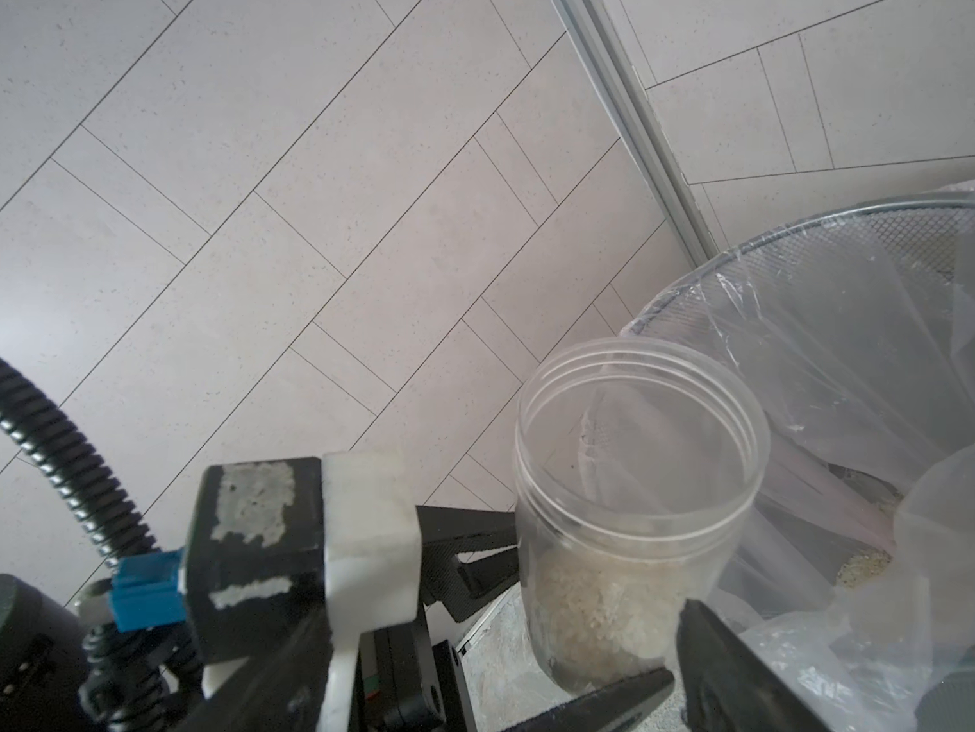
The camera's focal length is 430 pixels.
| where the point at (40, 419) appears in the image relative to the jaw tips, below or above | above |
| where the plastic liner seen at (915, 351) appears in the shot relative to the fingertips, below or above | above |
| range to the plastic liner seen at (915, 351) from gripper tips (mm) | 328 |
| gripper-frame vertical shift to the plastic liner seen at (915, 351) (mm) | 23 down |
